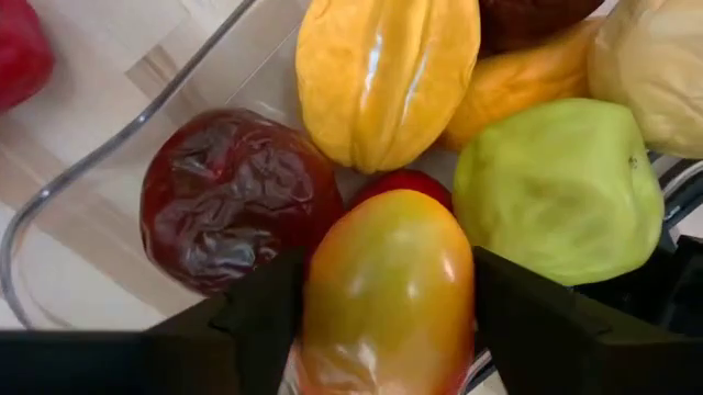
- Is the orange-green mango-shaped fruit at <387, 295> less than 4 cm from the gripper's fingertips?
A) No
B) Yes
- B
